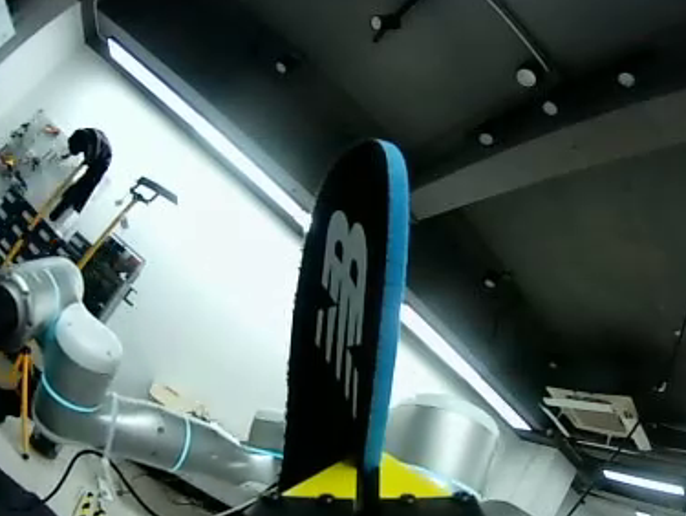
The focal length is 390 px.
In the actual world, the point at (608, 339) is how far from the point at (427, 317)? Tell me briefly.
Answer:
About 185 cm, straight-line.
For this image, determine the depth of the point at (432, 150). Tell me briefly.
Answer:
Its depth is about 291 cm.
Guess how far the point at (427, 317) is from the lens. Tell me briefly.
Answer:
Maybe 337 cm.
